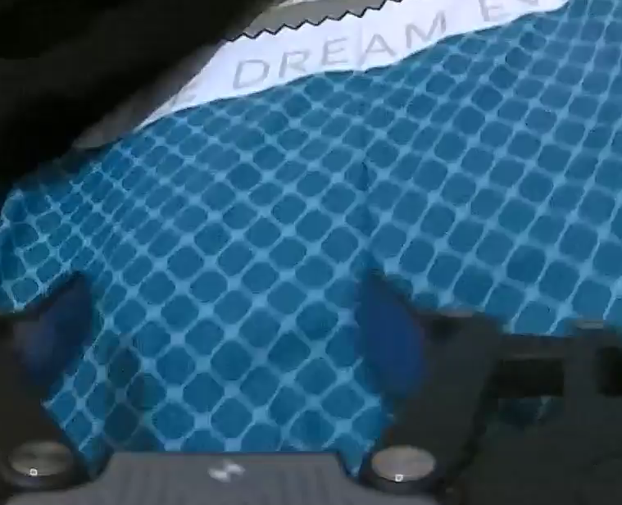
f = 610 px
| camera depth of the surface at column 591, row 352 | 86 mm |
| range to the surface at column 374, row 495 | 58 mm |
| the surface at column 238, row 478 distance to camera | 60 mm |
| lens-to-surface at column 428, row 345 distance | 96 mm |
